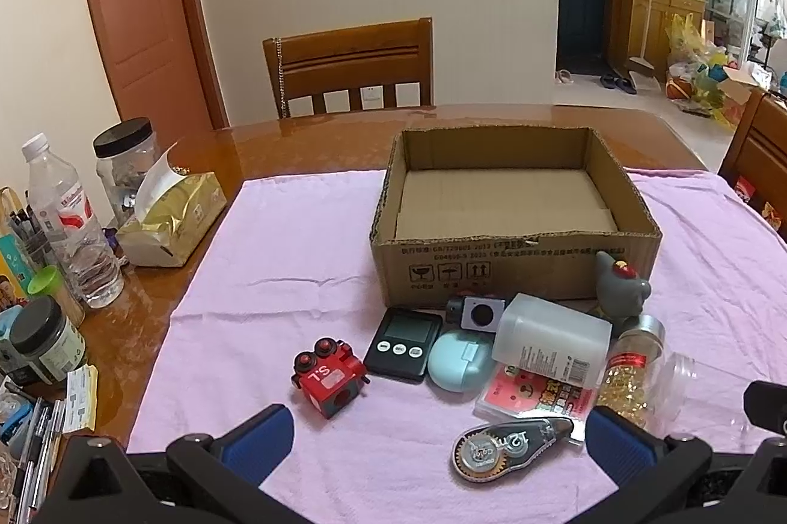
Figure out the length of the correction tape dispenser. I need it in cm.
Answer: 9.0
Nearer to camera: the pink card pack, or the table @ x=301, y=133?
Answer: pink card pack
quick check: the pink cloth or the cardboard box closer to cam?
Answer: cardboard box
